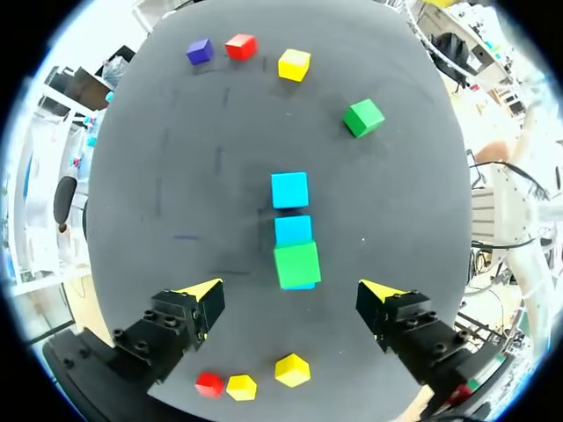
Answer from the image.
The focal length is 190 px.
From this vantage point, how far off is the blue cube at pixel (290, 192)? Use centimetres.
Somewhere near 16.0 cm.
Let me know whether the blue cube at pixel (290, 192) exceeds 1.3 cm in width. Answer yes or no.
Yes.
